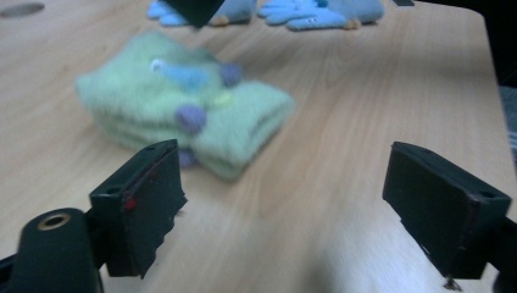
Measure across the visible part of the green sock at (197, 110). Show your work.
Real size ≈ 10.4 cm
Opposite edges: (96, 70), (268, 139)
Apparent size = √((268 − 96)² + (139 − 70)²) = 185 px
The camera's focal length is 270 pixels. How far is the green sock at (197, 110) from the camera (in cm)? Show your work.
Distance from the camera = focal length × real size / apparent size = 270 × 10.4 / 185 = 15.2 cm
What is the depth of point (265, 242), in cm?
13.0
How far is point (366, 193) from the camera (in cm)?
15.0
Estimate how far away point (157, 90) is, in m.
0.14
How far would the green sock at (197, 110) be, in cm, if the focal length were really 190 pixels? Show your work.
Distance from the camera = focal length × real size / apparent size = 190 × 10.4 / 185 = 10.7 cm
